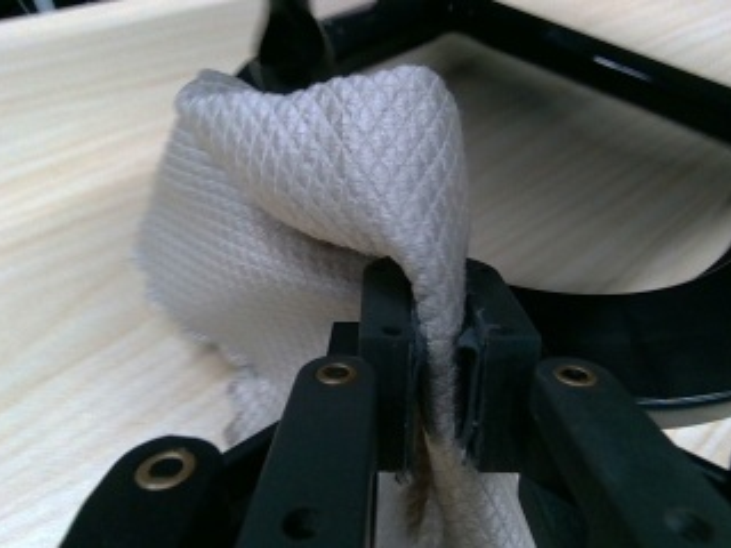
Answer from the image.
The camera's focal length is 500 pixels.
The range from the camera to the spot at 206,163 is 11 cm.
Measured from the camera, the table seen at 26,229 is 18 cm away.
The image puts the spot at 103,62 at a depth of 26 cm.
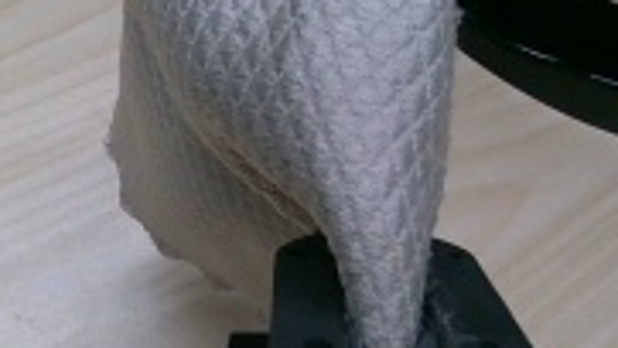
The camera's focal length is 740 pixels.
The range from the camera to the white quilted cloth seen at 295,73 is 9 cm.
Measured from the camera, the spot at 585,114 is 24 cm away.
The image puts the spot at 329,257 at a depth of 10 cm.
